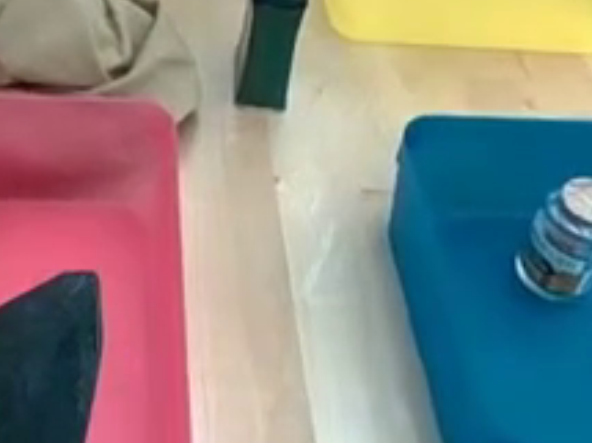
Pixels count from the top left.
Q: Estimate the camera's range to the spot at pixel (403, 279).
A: 45.9 centimetres
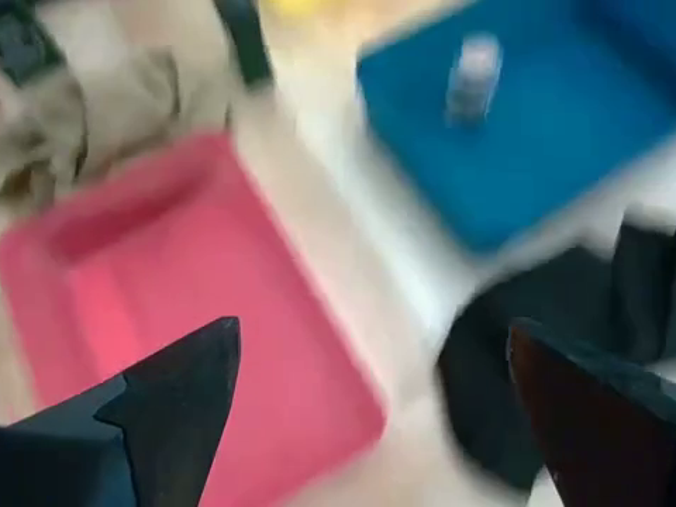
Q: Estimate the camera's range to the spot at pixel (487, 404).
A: 29.5 centimetres
